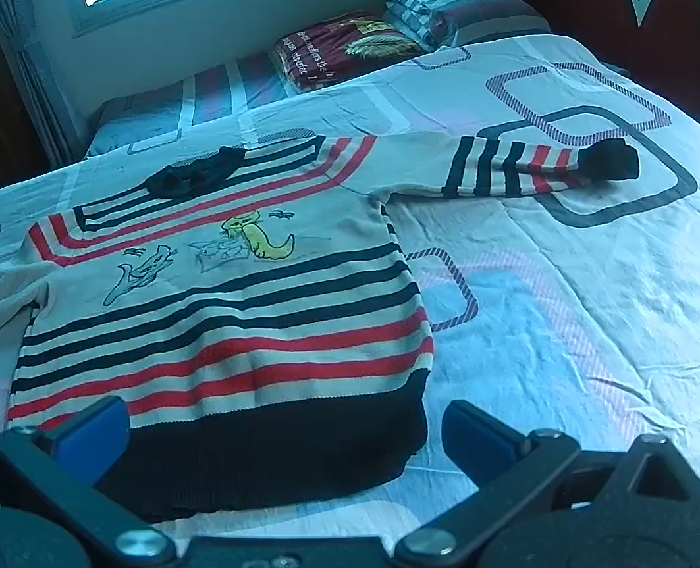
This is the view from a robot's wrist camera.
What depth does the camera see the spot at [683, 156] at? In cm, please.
57.6 centimetres
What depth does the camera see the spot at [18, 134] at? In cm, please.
189.9 centimetres
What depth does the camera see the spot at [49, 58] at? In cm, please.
174.9 centimetres
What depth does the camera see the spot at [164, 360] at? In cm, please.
42.8 centimetres
